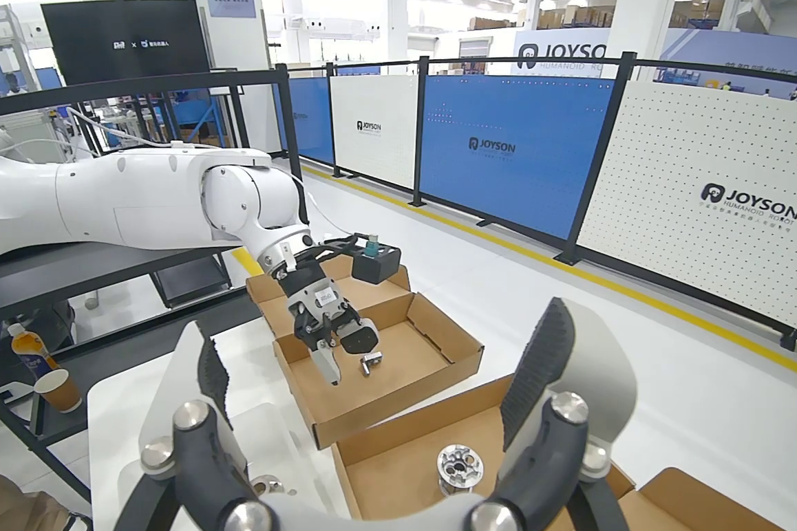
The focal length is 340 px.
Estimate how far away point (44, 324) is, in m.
1.248
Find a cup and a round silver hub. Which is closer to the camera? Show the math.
Cup: pixel (56, 386), depth ≈ 59.0 cm
Round silver hub: pixel (460, 464), depth ≈ 43.4 cm
Depths: 43.4 < 59.0
Answer: round silver hub
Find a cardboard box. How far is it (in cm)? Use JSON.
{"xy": [429, 353], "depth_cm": 63.8}
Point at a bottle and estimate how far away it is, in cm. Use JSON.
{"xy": [28, 346], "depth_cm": 75.6}
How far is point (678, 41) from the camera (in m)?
3.207
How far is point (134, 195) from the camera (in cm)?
37.6
